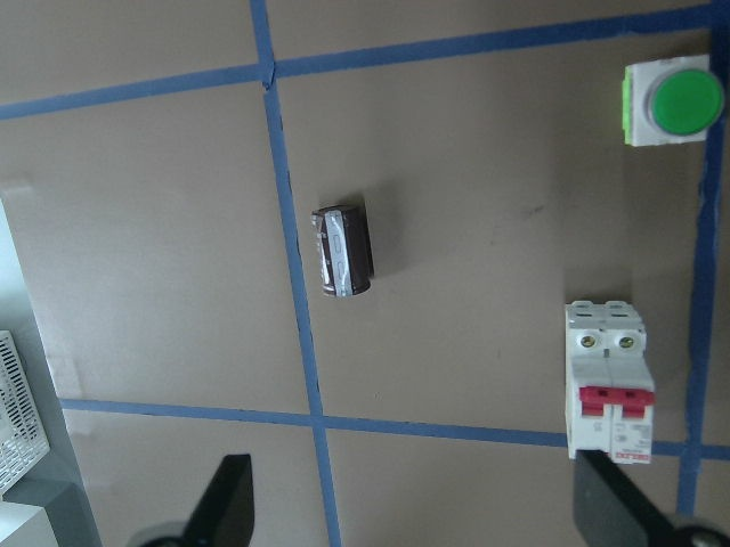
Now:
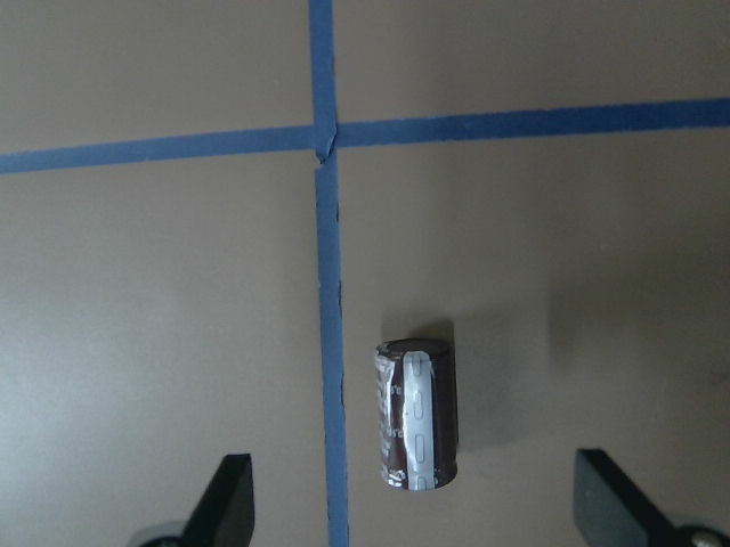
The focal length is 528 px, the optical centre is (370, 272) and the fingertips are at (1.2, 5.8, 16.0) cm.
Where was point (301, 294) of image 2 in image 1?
[264, 182]
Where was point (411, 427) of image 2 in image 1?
[334, 258]
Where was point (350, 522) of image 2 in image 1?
[312, 331]
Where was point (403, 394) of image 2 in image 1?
[327, 238]
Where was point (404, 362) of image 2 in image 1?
[325, 217]
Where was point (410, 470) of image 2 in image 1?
[336, 284]
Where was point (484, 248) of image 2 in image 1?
[378, 141]
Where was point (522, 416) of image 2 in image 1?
[412, 250]
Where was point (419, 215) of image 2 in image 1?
[334, 122]
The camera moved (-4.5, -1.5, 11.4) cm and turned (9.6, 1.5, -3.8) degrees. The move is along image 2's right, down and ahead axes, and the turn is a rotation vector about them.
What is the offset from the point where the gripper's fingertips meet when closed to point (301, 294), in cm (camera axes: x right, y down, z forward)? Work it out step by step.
Match in image 1: (264, 182)
Lens distortion: small
Without the rotation = (264, 182) rotated by (-9.6, -1.5, 3.8) degrees = (255, 264)
Shift in x = 255 − 301 = -46 px
Pixels from centre = 255 − 370 = -115 px
Depth = (focal length × move right − pixels from centre × move ahead) ÷ shift = (528 × (-4.5) − (-115) × 11.4) ÷ (-46) = (-2376 − (-1311)) ÷ (-46) = -1065 ÷ (-46) = 23.2 cm
Right of the camera = (x − centre x) × depth ÷ focal length = (301 − 370) × 23.2 ÷ 528 = -3.0 cm
Down from the camera = (y − centre y) × depth ÷ focal length = (294 − 272) × 23.2 ÷ 528 = 1.0 cm
Offset = (right, down, depth) − fingertips = (-3.0, 1.0, 23.2) − (1.2, 5.8, 16.0) = (-4.2, -4.8, 7.2) cm
Would the fingertips close on that exact spot? no
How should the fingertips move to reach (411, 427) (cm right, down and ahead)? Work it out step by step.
Match in image 1: (334, 258)
Lens distortion: small
Without the rotation = (334, 258) rotated by (-9.6, -1.5, 3.8) degrees = (318, 344)
Shift in x = 318 − 411 = -93 px
Pixels from centre = 318 − 370 = -52 px
Depth = (focal length × move right − pixels from centre × move ahead) ÷ shift = (528 × (-4.5) − (-52) × 11.4) ÷ (-93) = (-2376 − (-592.8)) ÷ (-93) = -1783.2 ÷ (-93) = 19.2 cm
Right of the camera = (x − centre x) × depth ÷ focal length = (411 − 370) × 19.2 ÷ 528 = 1.5 cm
Down from the camera = (y − centre y) × depth ÷ focal length = (427 − 272) × 19.2 ÷ 528 = 5.6 cm
Offset = (right, down, depth) − fingertips = (1.5, 5.6, 19.2) − (1.2, 5.8, 16.0) = (0.3, -0.2, 3.2) cm
Would the fingertips close on that exact spot? no
